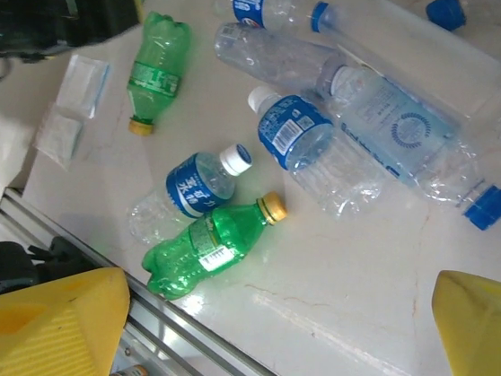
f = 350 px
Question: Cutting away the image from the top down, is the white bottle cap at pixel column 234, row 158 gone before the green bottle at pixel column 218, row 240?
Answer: yes

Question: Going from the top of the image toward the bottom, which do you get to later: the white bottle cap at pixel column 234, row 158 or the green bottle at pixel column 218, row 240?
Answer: the green bottle

